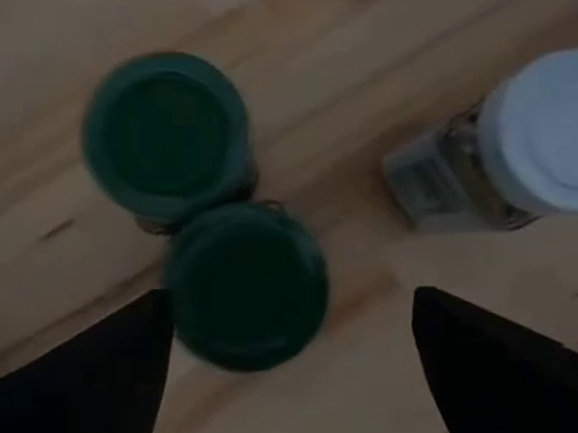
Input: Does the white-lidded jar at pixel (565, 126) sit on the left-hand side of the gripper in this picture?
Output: nope
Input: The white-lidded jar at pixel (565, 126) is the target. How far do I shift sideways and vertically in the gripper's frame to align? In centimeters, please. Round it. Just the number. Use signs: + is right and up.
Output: [8, 4]
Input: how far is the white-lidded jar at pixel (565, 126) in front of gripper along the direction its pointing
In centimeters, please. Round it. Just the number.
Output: 3
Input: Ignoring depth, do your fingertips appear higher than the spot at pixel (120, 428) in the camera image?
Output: yep
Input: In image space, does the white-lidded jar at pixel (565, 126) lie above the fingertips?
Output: yep
